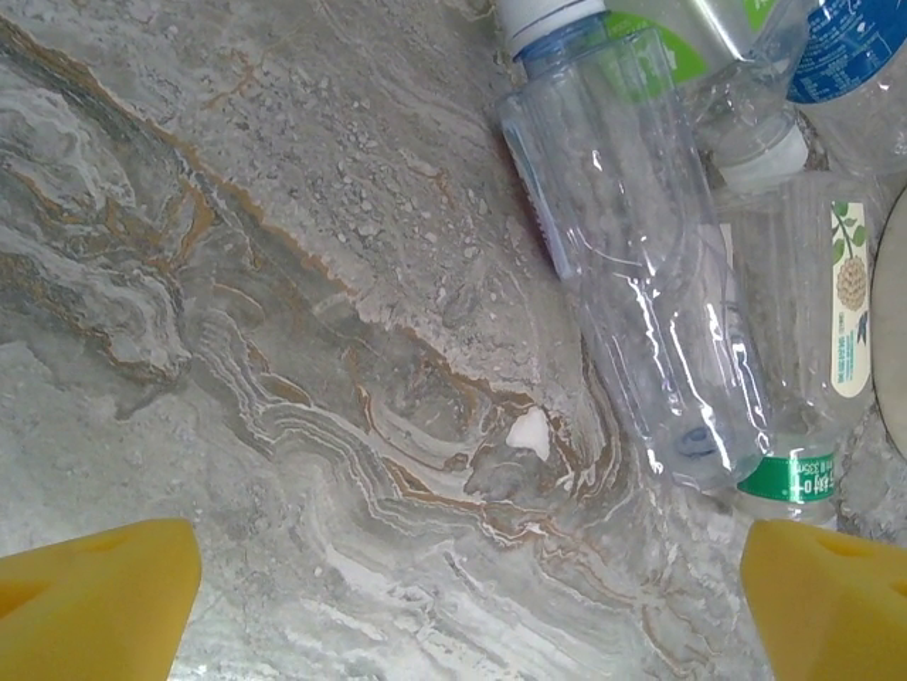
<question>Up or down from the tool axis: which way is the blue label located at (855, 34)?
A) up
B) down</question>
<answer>A)</answer>
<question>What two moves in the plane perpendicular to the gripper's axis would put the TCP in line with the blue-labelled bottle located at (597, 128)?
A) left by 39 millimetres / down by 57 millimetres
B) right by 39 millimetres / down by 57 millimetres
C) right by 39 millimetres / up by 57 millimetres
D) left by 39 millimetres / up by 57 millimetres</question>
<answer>C)</answer>
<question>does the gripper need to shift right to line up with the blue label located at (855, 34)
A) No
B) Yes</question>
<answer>B)</answer>
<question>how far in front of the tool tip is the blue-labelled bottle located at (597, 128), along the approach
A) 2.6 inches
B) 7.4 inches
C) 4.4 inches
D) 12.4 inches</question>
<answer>C)</answer>
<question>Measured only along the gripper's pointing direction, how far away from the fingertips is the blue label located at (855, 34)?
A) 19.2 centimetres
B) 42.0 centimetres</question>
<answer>A)</answer>
